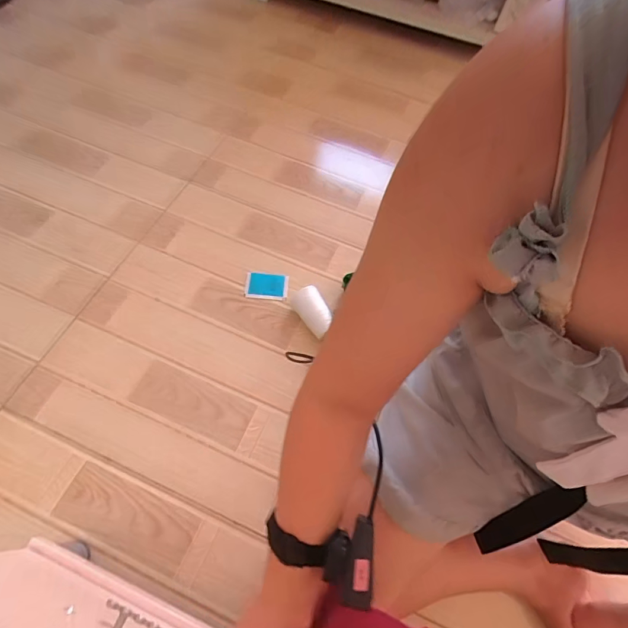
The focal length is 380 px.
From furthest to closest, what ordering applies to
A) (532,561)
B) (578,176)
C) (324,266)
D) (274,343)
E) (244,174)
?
(244,174)
(324,266)
(274,343)
(532,561)
(578,176)

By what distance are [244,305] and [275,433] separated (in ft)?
0.855

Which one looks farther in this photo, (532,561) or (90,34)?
(90,34)

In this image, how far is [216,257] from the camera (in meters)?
0.821

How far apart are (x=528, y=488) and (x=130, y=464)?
574 millimetres

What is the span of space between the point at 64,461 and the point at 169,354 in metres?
0.232

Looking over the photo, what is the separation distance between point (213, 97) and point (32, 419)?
828mm

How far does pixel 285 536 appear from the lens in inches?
13.86

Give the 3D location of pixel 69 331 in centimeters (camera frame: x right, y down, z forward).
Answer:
(-46.2, 3.3, 72.0)

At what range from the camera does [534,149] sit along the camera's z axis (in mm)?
162

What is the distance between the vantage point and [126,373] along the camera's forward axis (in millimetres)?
695

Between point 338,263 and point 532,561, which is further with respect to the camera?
point 338,263

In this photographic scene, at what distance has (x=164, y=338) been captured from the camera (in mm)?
733

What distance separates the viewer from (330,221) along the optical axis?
85.8 cm

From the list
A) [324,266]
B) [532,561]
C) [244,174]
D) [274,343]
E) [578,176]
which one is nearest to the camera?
[578,176]

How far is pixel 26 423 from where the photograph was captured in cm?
64.4

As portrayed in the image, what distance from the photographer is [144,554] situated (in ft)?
1.882

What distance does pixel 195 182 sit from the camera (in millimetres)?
893

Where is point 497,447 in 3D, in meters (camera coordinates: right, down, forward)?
(0.186, 0.135, 0.390)

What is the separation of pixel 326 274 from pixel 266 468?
1.300ft

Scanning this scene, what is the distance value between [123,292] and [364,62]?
2.401ft

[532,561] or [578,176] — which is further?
[532,561]

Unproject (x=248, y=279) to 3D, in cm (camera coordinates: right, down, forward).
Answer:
(-13.6, -7.1, 79.2)
